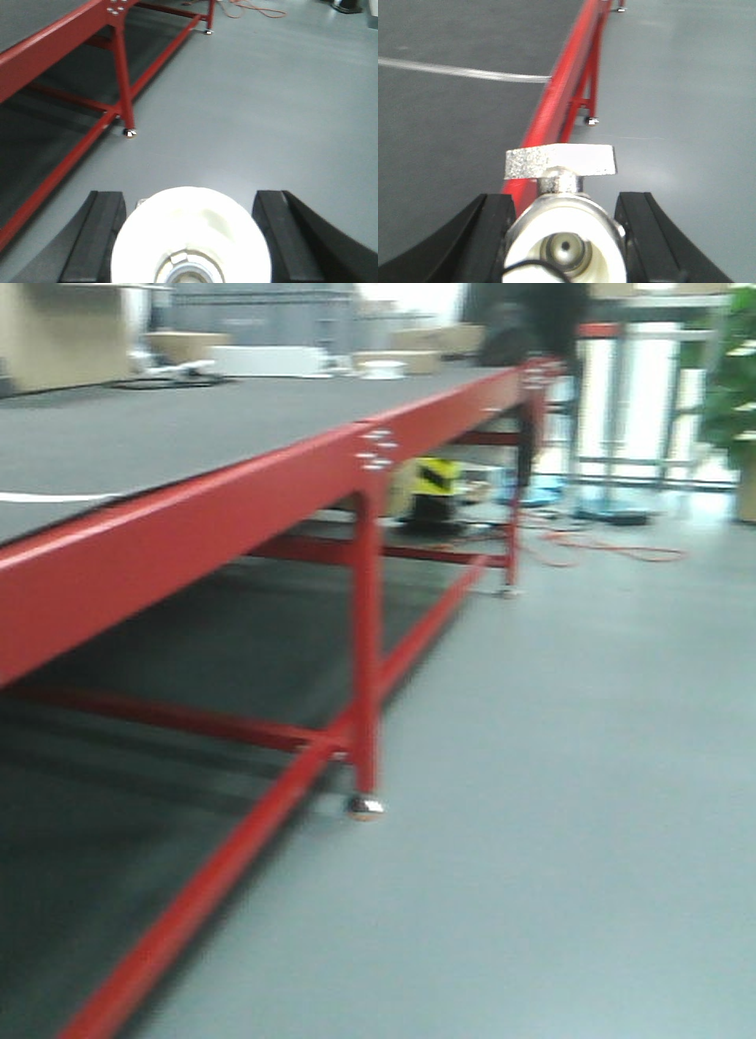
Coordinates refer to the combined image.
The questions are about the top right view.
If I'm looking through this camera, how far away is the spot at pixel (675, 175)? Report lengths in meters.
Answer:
About 1.373 m from the camera.
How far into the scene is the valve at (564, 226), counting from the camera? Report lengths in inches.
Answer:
Looks like 4.1 in.
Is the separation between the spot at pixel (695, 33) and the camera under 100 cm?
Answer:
No.
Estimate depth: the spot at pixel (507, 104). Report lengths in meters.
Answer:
Roughly 0.633 m.
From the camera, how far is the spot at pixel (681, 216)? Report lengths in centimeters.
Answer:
Somewhere near 124.3 cm.
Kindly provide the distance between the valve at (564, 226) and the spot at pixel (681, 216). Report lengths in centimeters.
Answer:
129.5 cm
